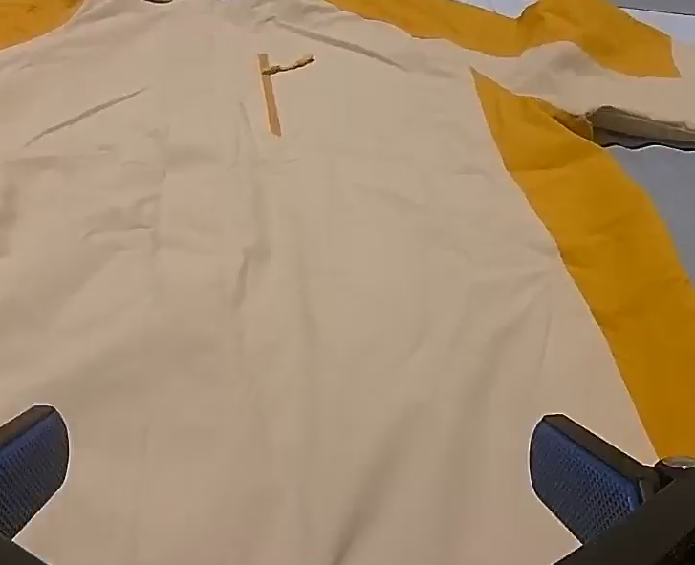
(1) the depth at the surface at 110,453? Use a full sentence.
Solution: The distance between the lens and the surface at 110,453 is 307 millimetres.
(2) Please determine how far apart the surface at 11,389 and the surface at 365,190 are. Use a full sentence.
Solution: The distance separating the surface at 11,389 and the surface at 365,190 is roughly 253 millimetres.
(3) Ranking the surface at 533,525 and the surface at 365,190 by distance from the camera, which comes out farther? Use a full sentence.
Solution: Depth comparison of the surface at 533,525 and the surface at 365,190: the farther is the surface at 365,190.
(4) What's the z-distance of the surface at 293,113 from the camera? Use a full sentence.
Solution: The camera's distance to the surface at 293,113 comes out to 533 millimetres.
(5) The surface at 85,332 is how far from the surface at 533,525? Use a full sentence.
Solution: The distance of the surface at 533,525 from the surface at 85,332 is about 242 millimetres.
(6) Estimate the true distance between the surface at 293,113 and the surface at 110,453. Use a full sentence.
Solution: As the crow flies, the surface at 293,113 to the surface at 110,453 is 314 millimetres.
